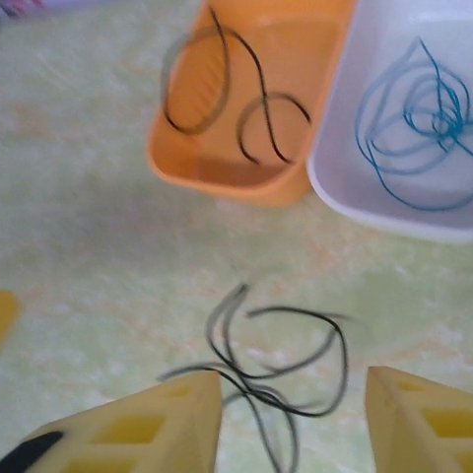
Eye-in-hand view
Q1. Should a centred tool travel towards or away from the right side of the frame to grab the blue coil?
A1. towards

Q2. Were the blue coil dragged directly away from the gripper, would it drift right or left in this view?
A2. right

